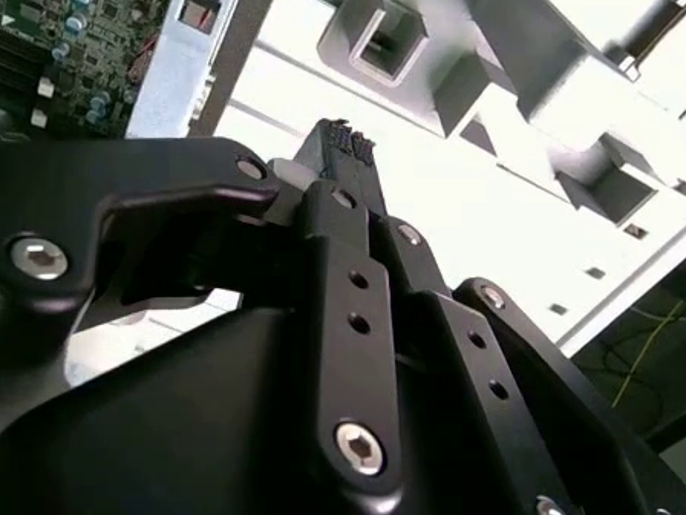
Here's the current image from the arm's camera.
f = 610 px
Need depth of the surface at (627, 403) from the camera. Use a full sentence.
In this image, the depth of the surface at (627, 403) is roughly 70.3 inches.

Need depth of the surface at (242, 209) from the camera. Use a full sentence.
In this image, the depth of the surface at (242, 209) is roughly 4.5 inches.

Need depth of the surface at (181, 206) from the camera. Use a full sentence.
In this image, the depth of the surface at (181, 206) is roughly 4.0 inches.

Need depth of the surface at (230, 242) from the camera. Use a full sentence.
In this image, the depth of the surface at (230, 242) is roughly 4.6 inches.

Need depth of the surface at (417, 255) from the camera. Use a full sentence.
In this image, the depth of the surface at (417, 255) is roughly 5.3 inches.

